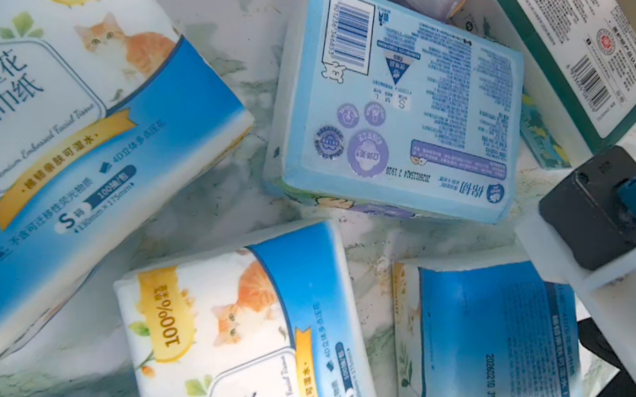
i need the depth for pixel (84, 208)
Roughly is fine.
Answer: 17 centimetres.
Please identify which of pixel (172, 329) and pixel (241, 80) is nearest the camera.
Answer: Pixel (172, 329).
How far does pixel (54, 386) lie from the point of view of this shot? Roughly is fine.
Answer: 23 centimetres.
